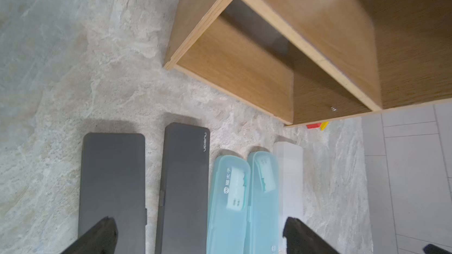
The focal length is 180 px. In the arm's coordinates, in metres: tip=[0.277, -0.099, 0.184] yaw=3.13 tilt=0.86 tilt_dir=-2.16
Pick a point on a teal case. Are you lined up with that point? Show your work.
Teal case: at (261, 240)
Spot straight below the gripper: (134, 190)
Offset right in the image ≈ 0.227 m
Offset up in the image ≈ -0.095 m
Image right, in the arm's axes = (cos(yaw), sin(yaw)) = (cos(3.13), sin(3.13)) = (-1.000, 0.012)
Image up, in the arm's axes = (-sin(yaw), cos(yaw)) = (-0.012, -1.000)
Move = offset right × image right + offset up × image up = 0.227 × (-1.000, 0.012) + (-0.095) × (-0.012, -1.000) = (-0.226, 0.098) m
New position = tip + move = (0.277, -0.099) + (-0.226, 0.098) = (0.051, -0.001) m
Distance to move = √((-0.226)² + 0.098²) = 0.246 m
Lined up (within 0.02 m)? 0.246 ≥ 0.02, so no
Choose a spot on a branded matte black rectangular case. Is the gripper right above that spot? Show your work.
Branded matte black rectangular case: at (180, 251)
Spot straight below the gripper: (134, 190)
Offset right in the image ≈ 0.065 m
Offset up in the image ≈ -0.076 m
Image right, in the arm's axes = (cos(yaw), sin(yaw)) = (cos(3.13), sin(3.13)) = (-1.000, 0.012)
Image up, in the arm's axes = (-sin(yaw), cos(yaw)) = (-0.012, -1.000)
Move = offset right × image right + offset up × image up = 0.065 × (-1.000, 0.012) + (-0.076) × (-0.012, -1.000) = (-0.064, 0.077) m
New position = tip + move = (0.277, -0.099) + (-0.064, 0.077) = (0.213, -0.022) m
Distance to move = √((-0.064)² + 0.077²) = 0.100 m
Lined up (within 0.02 m)? 0.100 ≥ 0.02, so no
